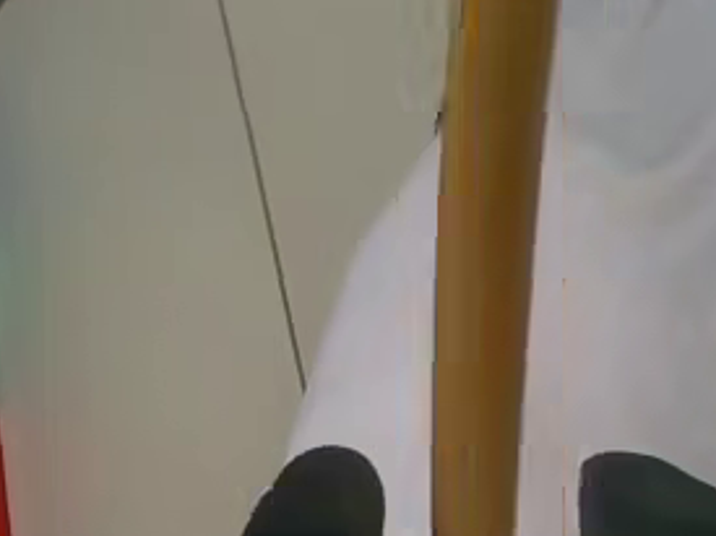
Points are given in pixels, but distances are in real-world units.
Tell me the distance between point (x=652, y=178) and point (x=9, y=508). 32 centimetres
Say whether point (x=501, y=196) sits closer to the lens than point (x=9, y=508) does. yes
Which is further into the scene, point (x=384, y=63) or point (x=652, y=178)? point (x=384, y=63)
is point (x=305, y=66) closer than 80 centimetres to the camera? yes
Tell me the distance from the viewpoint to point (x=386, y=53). 36 centimetres
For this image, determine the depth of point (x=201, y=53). 45 centimetres
